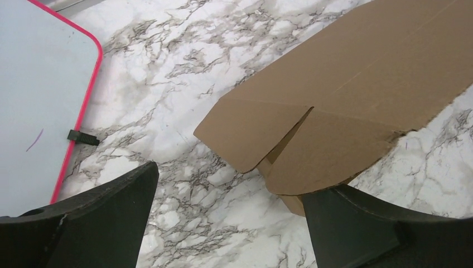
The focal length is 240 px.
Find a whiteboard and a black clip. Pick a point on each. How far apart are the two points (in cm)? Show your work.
Whiteboard: at (49, 53), depth: about 28.6 cm
Black clip: at (76, 136), depth: about 30.3 cm
Difference across the image: about 10.2 cm
Depth difference = 30.3 - 28.6 = 1.7 cm
Total distance = sqrt(difference across the image^2 + depth difference^2) = sqrt(10.2^2 + 1.7^2) = 10.3 cm
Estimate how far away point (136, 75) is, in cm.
36.4
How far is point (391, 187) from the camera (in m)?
0.38
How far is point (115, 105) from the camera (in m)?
0.35
